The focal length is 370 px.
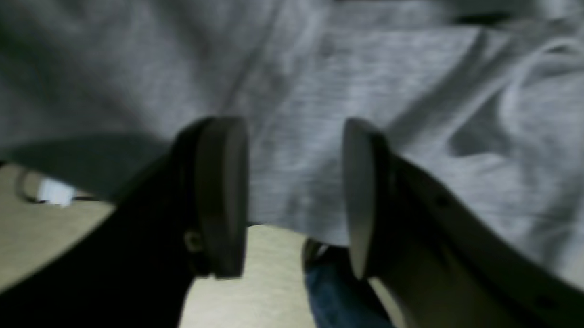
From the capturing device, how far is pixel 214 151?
86 millimetres

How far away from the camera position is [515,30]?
0.155 metres

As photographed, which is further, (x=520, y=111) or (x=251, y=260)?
(x=251, y=260)

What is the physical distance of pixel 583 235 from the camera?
0.207m

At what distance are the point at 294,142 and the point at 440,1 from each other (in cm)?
8.2

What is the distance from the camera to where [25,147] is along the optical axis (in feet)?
0.432

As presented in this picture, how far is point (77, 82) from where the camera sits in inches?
5.06

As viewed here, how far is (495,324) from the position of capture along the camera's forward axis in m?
0.056

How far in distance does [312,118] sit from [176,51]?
0.058 m

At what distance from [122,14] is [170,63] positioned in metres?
0.021

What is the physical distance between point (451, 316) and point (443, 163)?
0.399 feet

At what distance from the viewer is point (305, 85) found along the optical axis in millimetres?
149

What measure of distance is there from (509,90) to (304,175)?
0.323 ft

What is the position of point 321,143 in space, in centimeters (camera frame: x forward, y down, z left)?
(15.7, -0.8, -1.3)

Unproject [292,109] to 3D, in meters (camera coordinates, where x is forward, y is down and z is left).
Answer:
(0.152, -0.022, 0.000)

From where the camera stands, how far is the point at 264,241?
113.3cm

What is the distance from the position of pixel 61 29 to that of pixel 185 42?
3.8cm

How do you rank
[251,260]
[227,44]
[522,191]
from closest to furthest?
[227,44] < [522,191] < [251,260]

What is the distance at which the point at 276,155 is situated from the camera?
158 mm

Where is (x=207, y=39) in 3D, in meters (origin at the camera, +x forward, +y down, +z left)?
(0.130, -0.043, 0.029)

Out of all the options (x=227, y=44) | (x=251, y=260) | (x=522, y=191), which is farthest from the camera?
(x=251, y=260)

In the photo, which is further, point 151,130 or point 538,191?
point 538,191

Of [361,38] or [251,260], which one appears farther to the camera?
[251,260]
